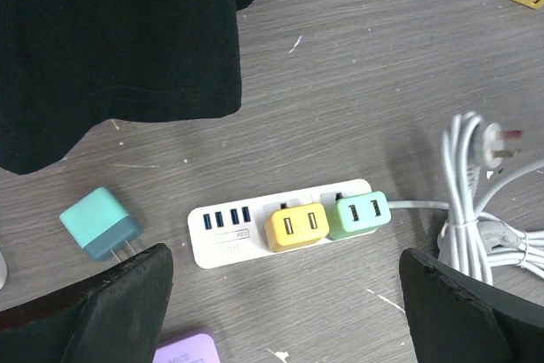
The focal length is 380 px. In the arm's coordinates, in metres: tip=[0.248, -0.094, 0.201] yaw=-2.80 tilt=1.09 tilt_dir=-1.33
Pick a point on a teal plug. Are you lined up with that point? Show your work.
Teal plug: pixel (359, 213)
Going straight down, the gripper lands at: (245, 271)
Gap right in the picture ≈ 0.075 m
Gap up in the picture ≈ 0.039 m
Picture right, in the arm's axes = (cos(yaw), sin(yaw)) = (cos(-2.80), sin(-2.80)) = (-0.942, -0.335)
Picture up, in the arm's axes = (-sin(yaw), cos(yaw)) = (0.335, -0.942)
Move = gap right × picture right + gap up × picture up = 0.075 × (-0.942, -0.335) + 0.039 × (0.335, -0.942) = (-0.058, -0.062) m
Goal = tip + move = (0.248, -0.094) + (-0.058, -0.062) = (0.190, -0.156) m
Distance to move = √((-0.058)² + (-0.062)²) = 0.085 m
Lined up (within 0.02 m)? 0.085 ≥ 0.02, so no
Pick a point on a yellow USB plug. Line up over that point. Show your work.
Yellow USB plug: pixel (297, 226)
Going straight down, the gripper lands at: (245, 271)
Gap right in the picture ≈ 0.029 m
Gap up in the picture ≈ 0.028 m
Picture right, in the arm's axes = (cos(yaw), sin(yaw)) = (cos(-2.80), sin(-2.80)) = (-0.942, -0.335)
Picture up, in the arm's axes = (-sin(yaw), cos(yaw)) = (0.335, -0.942)
Move = gap right × picture right + gap up × picture up = 0.029 × (-0.942, -0.335) + 0.028 × (0.335, -0.942) = (-0.018, -0.036) m
Goal = tip + move = (0.248, -0.094) + (-0.018, -0.036) = (0.230, -0.130) m
Distance to move = √((-0.018)² + (-0.036)²) = 0.040 m
Lined up to begin with (within 0.02 m)? 0.040 ≥ 0.02, so no
